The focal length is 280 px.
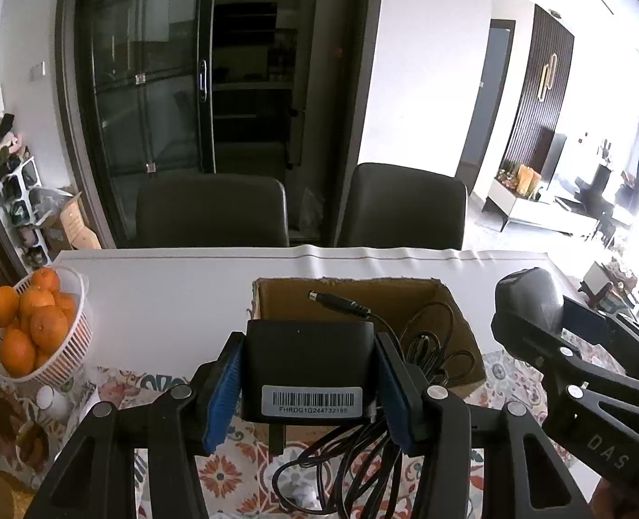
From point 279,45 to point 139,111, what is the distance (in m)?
1.982

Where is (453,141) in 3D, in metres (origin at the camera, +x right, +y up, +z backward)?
(0.731, 0.646, -1.318)

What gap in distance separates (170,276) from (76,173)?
132.7 centimetres

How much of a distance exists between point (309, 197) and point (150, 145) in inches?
39.03

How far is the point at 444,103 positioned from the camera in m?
1.171

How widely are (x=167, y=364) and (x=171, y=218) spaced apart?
1.157 ft

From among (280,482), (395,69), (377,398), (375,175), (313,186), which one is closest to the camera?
(377,398)

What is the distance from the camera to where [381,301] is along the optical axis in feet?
1.154

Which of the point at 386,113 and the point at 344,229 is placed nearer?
the point at 344,229

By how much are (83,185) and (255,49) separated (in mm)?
2234

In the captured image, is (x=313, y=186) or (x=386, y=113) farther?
(x=313, y=186)

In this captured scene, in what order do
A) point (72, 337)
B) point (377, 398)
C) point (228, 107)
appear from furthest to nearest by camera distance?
point (228, 107)
point (72, 337)
point (377, 398)

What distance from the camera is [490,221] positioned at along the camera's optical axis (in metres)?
2.456

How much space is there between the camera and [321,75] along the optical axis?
1239 mm

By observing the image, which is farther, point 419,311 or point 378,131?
point 378,131

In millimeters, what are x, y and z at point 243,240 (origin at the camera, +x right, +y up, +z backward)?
(-168, 43, -613)

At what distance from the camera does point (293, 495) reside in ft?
0.804

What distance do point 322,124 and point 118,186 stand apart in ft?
4.095

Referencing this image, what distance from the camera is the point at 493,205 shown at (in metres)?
2.445

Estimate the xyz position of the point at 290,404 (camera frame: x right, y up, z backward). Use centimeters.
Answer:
(-1.0, -5.2, -9.1)

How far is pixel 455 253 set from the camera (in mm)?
650

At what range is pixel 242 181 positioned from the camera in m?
0.585

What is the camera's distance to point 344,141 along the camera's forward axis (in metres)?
1.361
